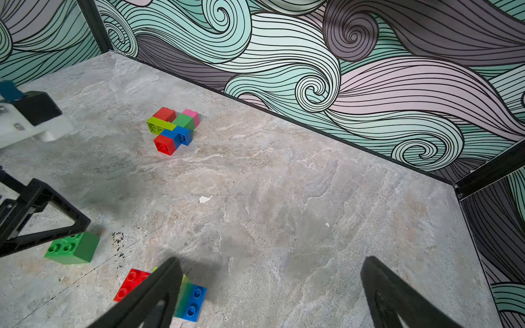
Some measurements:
Looking at this frame, how far are the fingertips from the pink brick at (x=188, y=112)?
1) 103.9 centimetres 2) 44.6 centimetres 3) 68.1 centimetres 4) 158.7 centimetres
-> 2
How far ahead of your fingertips is the green brick at (x=72, y=249), counting only the way the gripper faces?
1) 7.5 centimetres 2) 10.6 centimetres
-> 2
How much do the fingers need to go left or right to get in line with the blue brick at (x=184, y=133)?
1) left: 18.9 centimetres 2) right: 18.9 centimetres
-> 1
hmm, the green brick at (x=72, y=249)... left of my hand or right?
1) left 2) right
-> 1
Measured only along the gripper's pointing direction, how far away from the fingertips is the blue brick at (x=184, y=133)?
1) 61.9 centimetres 2) 9.7 centimetres 3) 17.9 centimetres 4) 33.3 centimetres
-> 4
